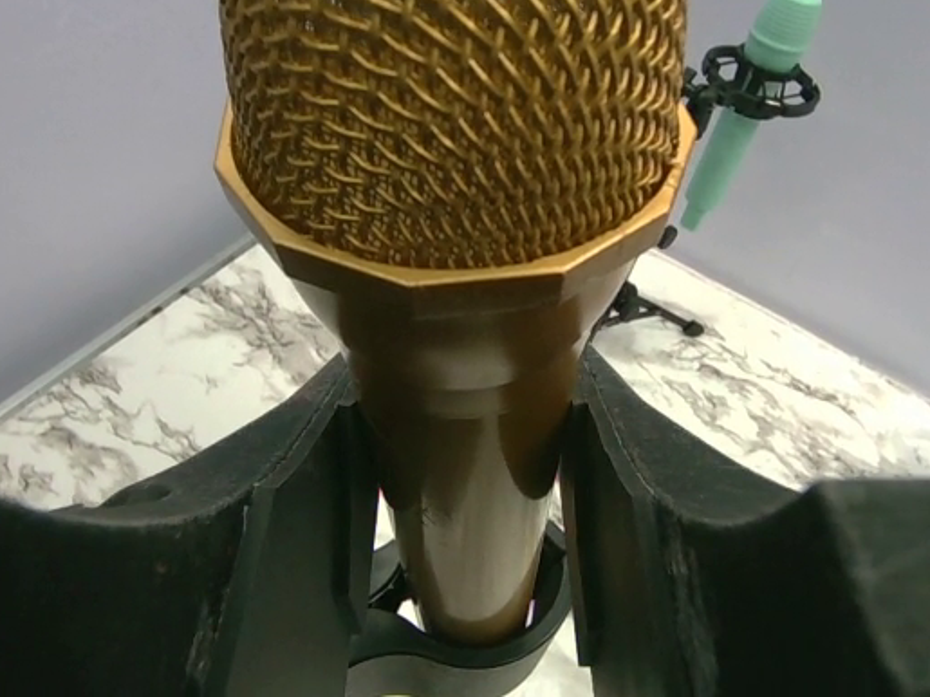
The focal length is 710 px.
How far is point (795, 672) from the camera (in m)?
0.039
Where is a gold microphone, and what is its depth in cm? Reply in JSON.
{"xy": [457, 132], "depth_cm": 6.7}
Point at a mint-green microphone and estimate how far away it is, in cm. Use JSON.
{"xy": [779, 38], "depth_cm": 53.3}
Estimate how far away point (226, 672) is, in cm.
6.4
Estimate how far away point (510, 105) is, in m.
0.066
